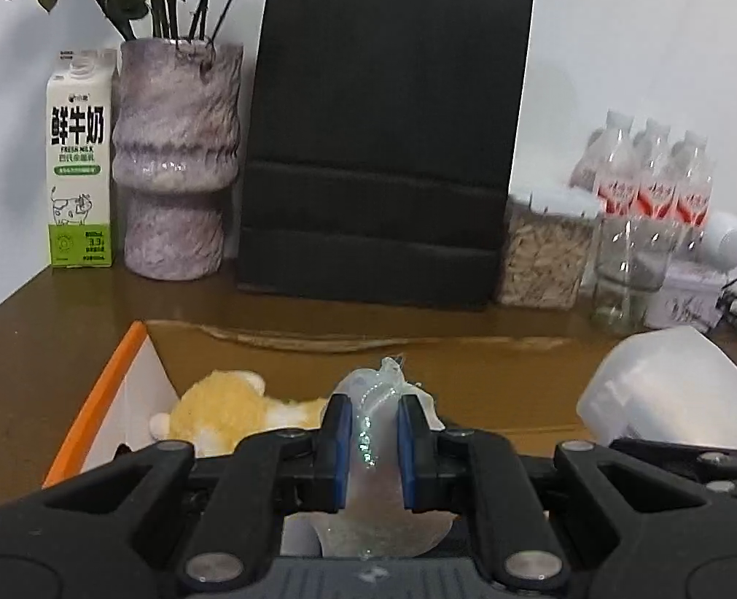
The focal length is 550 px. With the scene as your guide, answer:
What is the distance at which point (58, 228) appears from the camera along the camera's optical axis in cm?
51.6

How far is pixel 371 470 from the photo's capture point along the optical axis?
136 millimetres

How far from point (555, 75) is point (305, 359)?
47.5cm

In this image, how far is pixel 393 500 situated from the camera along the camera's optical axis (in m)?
0.14

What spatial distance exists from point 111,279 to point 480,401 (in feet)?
1.30

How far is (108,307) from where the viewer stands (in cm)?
46.7

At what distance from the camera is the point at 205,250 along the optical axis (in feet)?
1.79

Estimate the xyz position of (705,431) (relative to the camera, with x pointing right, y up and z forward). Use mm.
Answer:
(117, -47, 160)

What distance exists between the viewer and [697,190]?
1.966 ft

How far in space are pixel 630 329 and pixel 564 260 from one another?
4.25 inches

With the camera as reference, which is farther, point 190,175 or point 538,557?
point 190,175

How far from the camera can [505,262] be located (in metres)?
0.56

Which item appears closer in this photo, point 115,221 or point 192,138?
point 192,138

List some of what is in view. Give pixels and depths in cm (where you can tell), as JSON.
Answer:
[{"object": "fluffy toy", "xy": [227, 414], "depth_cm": 25.5}, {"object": "shiny plastic wad", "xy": [380, 435]}]

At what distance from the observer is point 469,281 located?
1.792 feet

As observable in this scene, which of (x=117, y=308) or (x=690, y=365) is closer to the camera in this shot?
(x=690, y=365)

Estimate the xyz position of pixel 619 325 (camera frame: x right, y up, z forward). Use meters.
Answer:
(0.272, -0.030, 0.547)

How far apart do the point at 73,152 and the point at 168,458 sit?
51.7 centimetres
